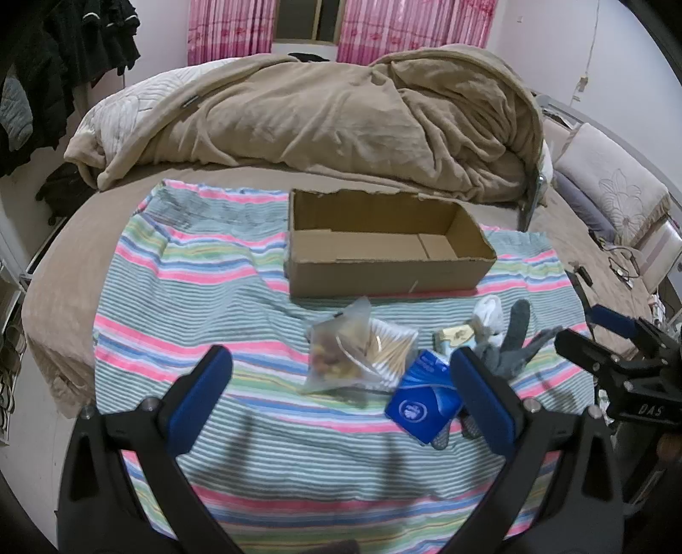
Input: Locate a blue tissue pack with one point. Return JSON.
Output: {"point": [419, 402]}
